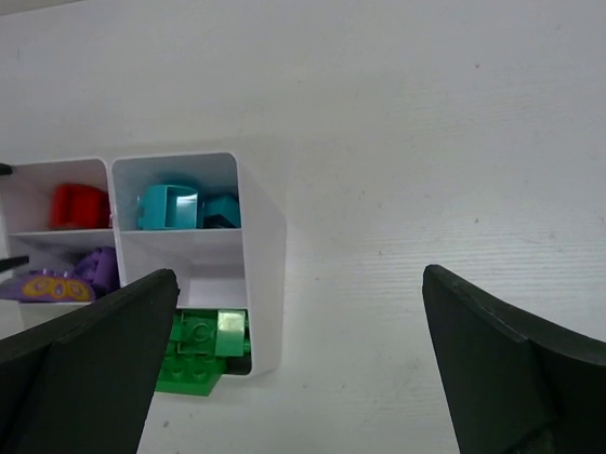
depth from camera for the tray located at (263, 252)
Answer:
Around 0.325 meters.
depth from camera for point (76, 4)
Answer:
Around 0.536 meters.
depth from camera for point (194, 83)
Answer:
Around 0.466 meters.
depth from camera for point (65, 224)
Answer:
Around 0.342 meters.
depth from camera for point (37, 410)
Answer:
Around 0.076 meters.
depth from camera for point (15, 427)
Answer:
Around 0.071 meters.
